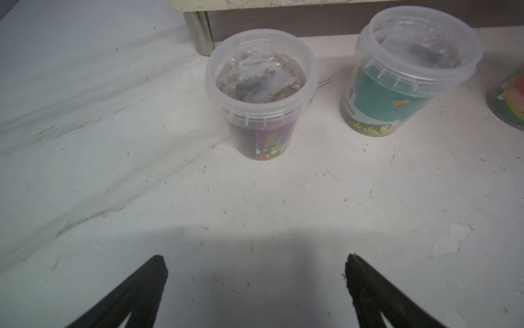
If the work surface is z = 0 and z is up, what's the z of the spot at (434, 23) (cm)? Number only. 6.1
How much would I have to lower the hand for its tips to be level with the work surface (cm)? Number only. 3.1
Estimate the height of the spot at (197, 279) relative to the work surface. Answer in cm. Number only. 0.0
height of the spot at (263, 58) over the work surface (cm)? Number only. 5.9
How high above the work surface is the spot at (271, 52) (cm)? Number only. 6.0
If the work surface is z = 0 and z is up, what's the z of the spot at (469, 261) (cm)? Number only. 0.0
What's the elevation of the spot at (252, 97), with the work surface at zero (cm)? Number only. 5.9
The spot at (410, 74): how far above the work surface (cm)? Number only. 6.2
